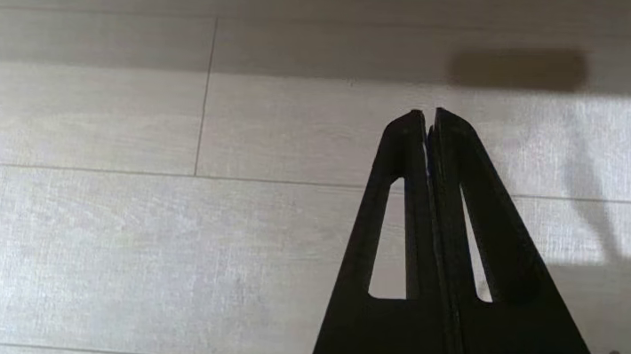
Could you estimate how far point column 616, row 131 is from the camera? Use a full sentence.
Looking through the camera, point column 616, row 131 is about 61.5 centimeters away.

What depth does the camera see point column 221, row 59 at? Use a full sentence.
Point column 221, row 59 sits 69.8 centimeters from the camera.

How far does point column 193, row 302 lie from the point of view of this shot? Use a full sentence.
The camera is separated from point column 193, row 302 by 65.4 centimeters.

